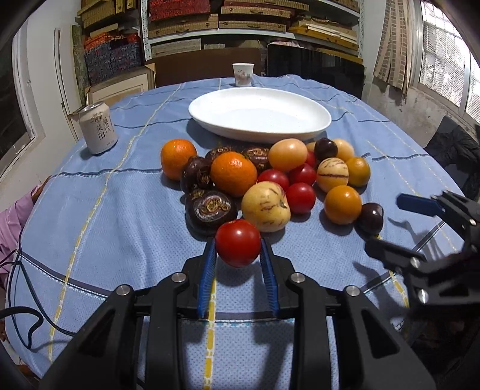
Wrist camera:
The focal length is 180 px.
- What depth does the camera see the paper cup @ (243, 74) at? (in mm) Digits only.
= 506
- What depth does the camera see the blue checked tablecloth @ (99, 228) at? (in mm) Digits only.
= 153
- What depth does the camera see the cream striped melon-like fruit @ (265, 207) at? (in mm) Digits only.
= 134
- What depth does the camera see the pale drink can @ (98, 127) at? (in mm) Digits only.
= 234
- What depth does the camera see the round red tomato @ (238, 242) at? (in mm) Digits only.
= 107
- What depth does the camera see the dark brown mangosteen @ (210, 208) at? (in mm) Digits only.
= 149
